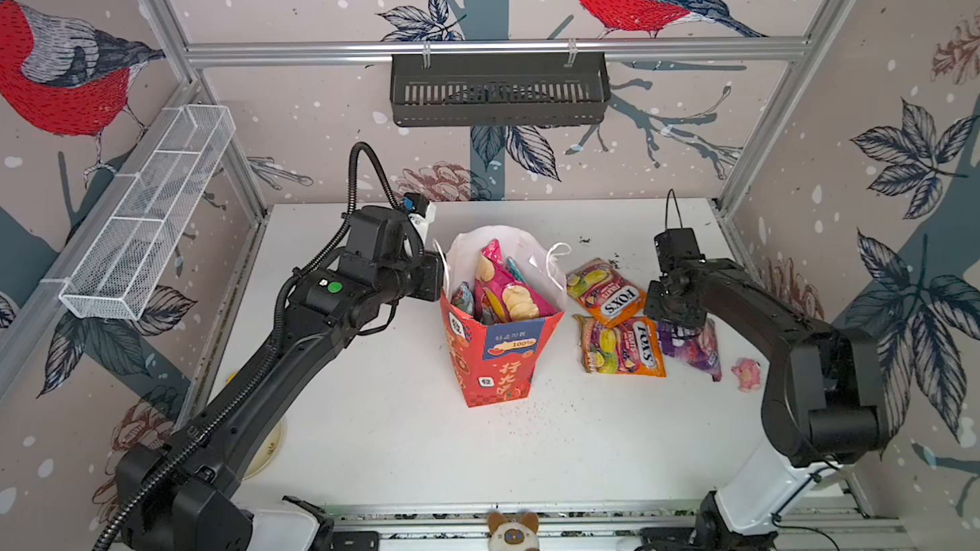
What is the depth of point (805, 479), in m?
0.532
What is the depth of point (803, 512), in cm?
81.0
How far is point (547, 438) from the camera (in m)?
0.869
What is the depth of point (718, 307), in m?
0.646
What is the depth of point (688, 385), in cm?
92.7
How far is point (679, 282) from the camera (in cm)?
70.5
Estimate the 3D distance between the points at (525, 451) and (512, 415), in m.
0.066
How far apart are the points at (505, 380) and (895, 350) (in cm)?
61.0
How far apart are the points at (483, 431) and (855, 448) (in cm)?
54.5
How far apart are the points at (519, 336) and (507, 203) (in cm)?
56.8
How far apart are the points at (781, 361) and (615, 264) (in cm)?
62.9
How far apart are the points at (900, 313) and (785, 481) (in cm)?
41.0
